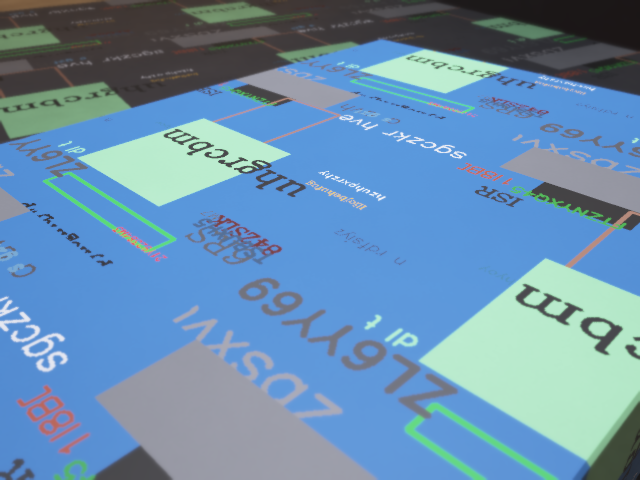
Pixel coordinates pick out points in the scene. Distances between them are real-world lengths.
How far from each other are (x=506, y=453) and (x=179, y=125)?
165 millimetres

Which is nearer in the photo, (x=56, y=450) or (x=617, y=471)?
(x=56, y=450)

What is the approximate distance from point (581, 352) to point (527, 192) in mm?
68

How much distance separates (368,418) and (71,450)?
0.048 m

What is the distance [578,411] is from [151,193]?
0.123 metres

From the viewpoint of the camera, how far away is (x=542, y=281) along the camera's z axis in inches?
5.47

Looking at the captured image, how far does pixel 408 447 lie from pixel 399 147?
12.3cm

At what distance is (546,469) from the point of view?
9.6 centimetres

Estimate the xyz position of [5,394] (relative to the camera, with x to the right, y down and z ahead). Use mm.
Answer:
(-56, 27, 110)

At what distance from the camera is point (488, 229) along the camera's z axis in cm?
15.9

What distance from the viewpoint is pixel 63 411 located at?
107mm

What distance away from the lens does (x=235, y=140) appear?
0.210 metres

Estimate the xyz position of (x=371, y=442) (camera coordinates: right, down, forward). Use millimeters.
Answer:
(8, 33, 101)

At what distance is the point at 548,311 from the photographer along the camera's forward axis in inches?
5.11

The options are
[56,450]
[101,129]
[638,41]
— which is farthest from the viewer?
[638,41]

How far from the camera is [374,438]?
3.99 inches

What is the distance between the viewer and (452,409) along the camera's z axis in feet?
0.350

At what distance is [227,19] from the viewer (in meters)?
0.606

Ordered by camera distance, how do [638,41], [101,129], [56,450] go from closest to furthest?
1. [56,450]
2. [101,129]
3. [638,41]

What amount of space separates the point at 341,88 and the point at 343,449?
0.185 m

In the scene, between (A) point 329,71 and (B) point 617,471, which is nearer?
(B) point 617,471

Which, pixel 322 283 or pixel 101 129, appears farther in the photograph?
pixel 101 129

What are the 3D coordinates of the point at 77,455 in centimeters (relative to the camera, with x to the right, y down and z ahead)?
(-3.8, 3.4, 9.9)
